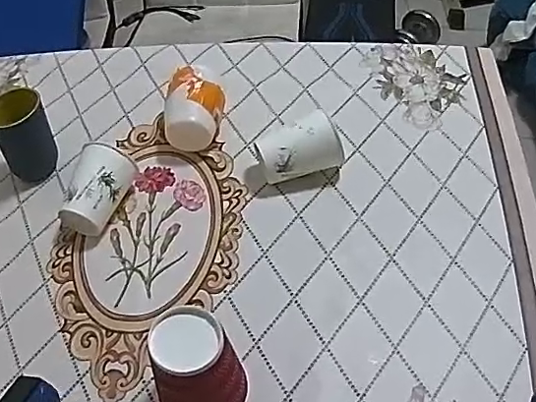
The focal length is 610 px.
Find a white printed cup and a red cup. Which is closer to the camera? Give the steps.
White printed cup: pixel (102, 174), depth ≈ 64.1 cm
Red cup: pixel (201, 382), depth ≈ 46.5 cm
Compare the depths: 46.5 < 64.1
Closer to the camera: red cup
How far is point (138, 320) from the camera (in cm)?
59.7
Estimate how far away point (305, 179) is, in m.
0.712
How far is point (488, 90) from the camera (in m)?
0.815
